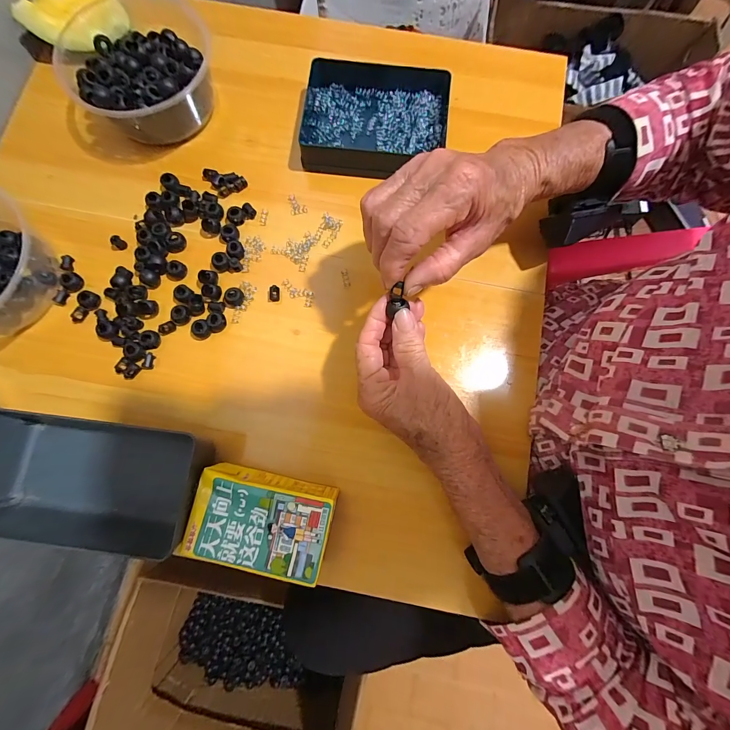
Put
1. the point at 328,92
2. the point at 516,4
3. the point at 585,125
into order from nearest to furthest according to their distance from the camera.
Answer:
the point at 585,125 < the point at 328,92 < the point at 516,4

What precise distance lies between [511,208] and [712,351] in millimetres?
145

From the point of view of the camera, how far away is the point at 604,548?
22.3 centimetres

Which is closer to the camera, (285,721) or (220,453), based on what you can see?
(220,453)

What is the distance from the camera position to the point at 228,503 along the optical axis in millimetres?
252

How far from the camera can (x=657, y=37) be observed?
711mm

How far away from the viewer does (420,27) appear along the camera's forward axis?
755 mm

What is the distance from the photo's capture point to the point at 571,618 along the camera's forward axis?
0.690 ft

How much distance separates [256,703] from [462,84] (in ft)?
3.477

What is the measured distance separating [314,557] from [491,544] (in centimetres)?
12.6

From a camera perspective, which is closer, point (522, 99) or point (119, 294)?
point (119, 294)

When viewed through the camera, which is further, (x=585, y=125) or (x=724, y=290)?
(x=585, y=125)

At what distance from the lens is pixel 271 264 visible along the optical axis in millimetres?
329

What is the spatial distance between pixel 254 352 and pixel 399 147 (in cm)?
26.5

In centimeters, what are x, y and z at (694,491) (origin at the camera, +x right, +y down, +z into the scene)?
(18.1, 7.0, 17.9)

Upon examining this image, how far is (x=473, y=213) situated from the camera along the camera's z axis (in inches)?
8.17

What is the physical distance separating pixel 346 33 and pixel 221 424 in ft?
1.529

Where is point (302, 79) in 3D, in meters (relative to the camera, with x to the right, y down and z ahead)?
(-0.071, -0.324, 0.369)

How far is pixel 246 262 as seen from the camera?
0.329 m

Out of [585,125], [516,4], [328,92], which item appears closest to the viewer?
[585,125]

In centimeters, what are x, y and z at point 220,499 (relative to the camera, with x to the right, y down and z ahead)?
(-11.2, 10.4, 25.2)

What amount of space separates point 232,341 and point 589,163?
0.329m

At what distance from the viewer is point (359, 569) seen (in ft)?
0.900
